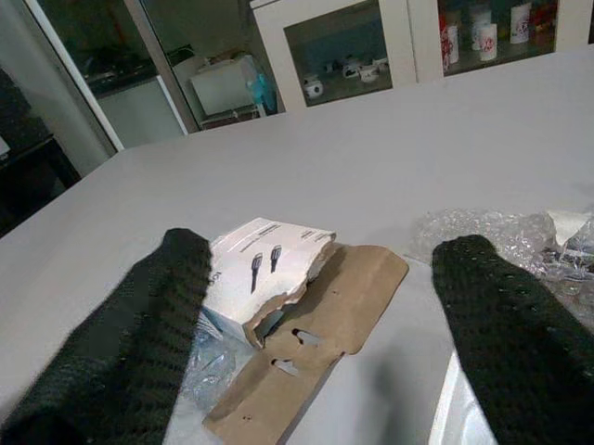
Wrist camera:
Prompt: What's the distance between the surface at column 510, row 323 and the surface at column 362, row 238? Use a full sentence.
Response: distance from the surface at column 510, row 323 to the surface at column 362, row 238 is roughly 9.6 in

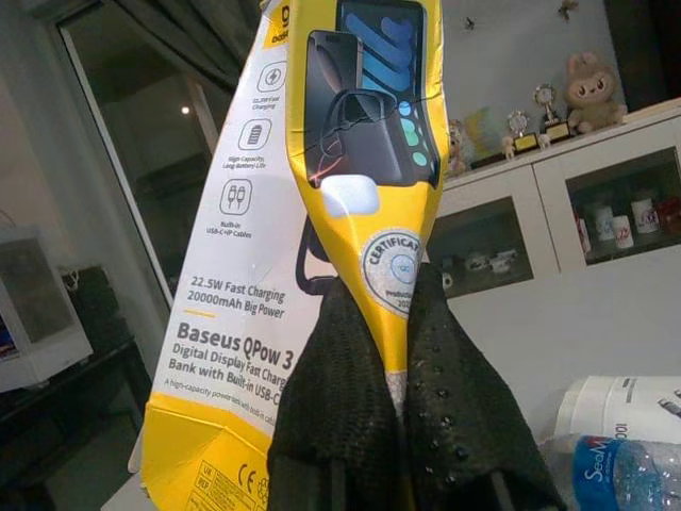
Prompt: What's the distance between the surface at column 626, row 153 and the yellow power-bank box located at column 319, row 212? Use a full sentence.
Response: distance from the surface at column 626, row 153 to the yellow power-bank box located at column 319, row 212 is roughly 46.1 in

